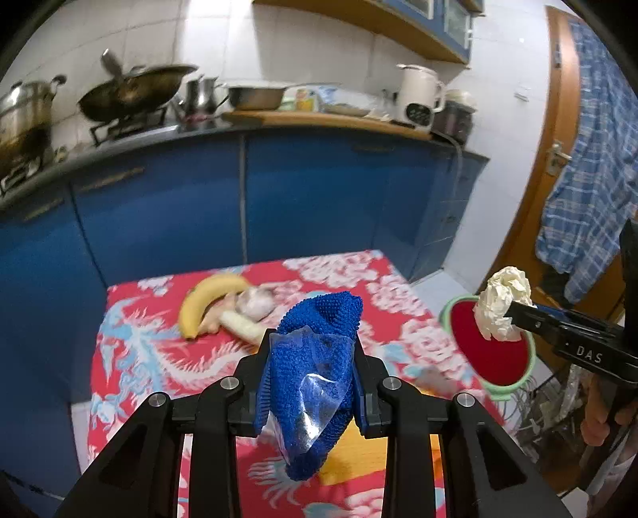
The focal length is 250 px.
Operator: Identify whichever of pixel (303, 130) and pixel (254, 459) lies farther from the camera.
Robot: pixel (303, 130)
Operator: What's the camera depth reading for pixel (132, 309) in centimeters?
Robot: 33.5cm
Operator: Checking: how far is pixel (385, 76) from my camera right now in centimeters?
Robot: 95.2cm
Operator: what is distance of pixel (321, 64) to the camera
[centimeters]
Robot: 79.2cm
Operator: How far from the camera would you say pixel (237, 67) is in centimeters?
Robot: 65.6cm
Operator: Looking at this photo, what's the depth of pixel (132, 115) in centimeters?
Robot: 39.8cm
